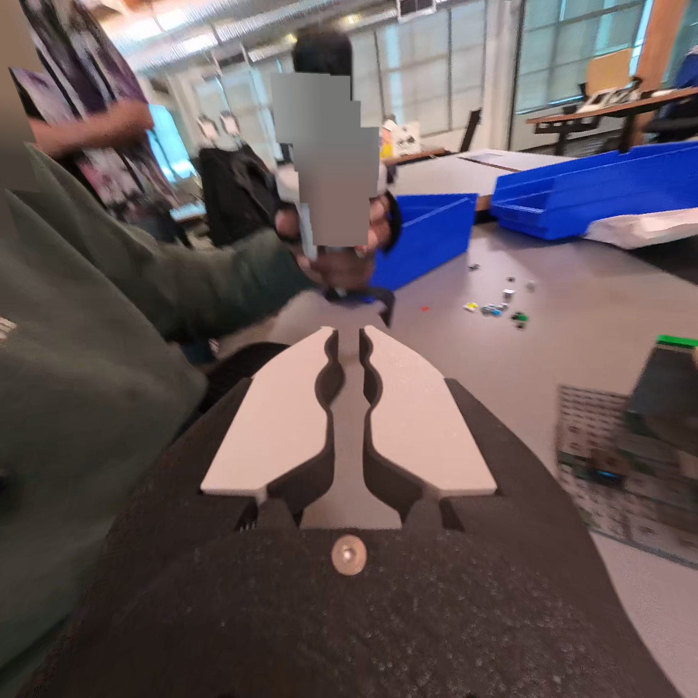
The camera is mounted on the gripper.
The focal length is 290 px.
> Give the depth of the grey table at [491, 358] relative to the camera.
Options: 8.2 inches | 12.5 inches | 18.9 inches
12.5 inches
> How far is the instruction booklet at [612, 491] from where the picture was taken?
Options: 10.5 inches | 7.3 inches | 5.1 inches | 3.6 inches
7.3 inches
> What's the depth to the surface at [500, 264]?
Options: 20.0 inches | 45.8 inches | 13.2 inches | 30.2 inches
20.0 inches
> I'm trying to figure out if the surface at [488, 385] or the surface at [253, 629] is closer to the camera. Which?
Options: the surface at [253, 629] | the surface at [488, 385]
the surface at [253, 629]
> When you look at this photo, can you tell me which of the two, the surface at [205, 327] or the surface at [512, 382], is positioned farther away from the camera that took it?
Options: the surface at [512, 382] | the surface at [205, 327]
the surface at [205, 327]
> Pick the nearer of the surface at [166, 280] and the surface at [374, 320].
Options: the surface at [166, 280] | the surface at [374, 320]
the surface at [166, 280]
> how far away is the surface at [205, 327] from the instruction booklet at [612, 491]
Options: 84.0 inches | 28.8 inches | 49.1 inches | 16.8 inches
16.8 inches
